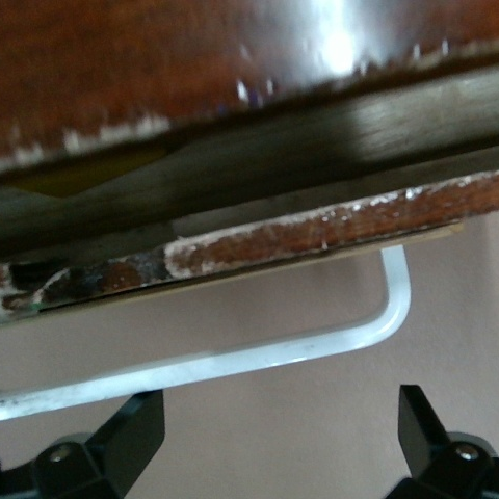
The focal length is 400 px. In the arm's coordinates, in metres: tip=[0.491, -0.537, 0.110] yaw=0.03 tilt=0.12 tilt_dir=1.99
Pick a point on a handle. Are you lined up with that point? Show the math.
Handle: at (240, 359)
Where the gripper would land: (299, 345)
Error right in the image ≈ -0.010 m
Error up in the image ≈ 0.026 m, ignoring height (the point only appears below the landing spot because of the viewpoint)
Image right, in the arm's axes = (cos(yaw), sin(yaw)) = (cos(0.03), sin(0.03)) = (1.000, 0.030)
Image up, in the arm's axes = (-sin(yaw), cos(yaw)) = (-0.030, 1.000)
Move = error right · image right + error up · image up = -0.010 · (1.000, 0.030) + 0.026 · (-0.030, 1.000) = (-0.011, 0.026) m
Goal = tip + move = (0.491, -0.537) + (-0.011, 0.026) = (0.480, -0.511) m
Distance to move = √((-0.011)² + 0.026²) = 0.028 m
Lined up (within 0.02 m)? 0.028 ≥ 0.02, so no
